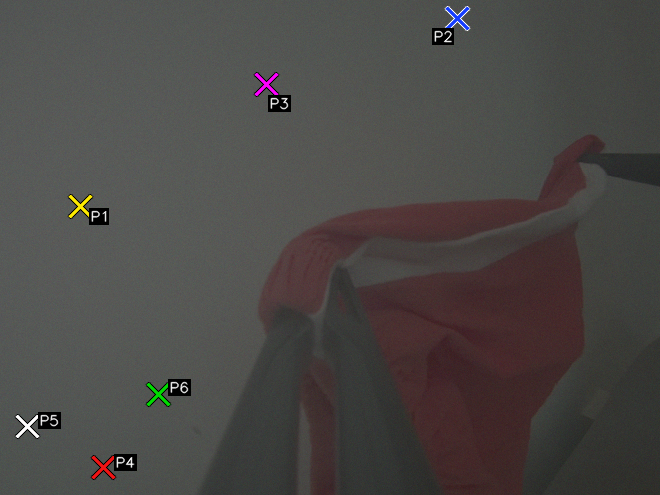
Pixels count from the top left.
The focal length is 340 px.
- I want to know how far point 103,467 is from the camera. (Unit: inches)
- The distance between the lens and point 103,467 is 8.3 inches.
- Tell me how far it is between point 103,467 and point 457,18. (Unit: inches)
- Point 103,467 and point 457,18 sit about 21.4 inches from each other.
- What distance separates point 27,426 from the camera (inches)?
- Point 27,426 appears at a camera distance of 7.5 inches.
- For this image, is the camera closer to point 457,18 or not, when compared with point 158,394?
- No.
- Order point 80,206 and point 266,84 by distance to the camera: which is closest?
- Between point 80,206 and point 266,84, the one that comes first in depth is point 80,206.
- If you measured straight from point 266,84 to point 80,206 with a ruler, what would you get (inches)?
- Going straight from point 266,84 to point 80,206 covers 6.9 inches.
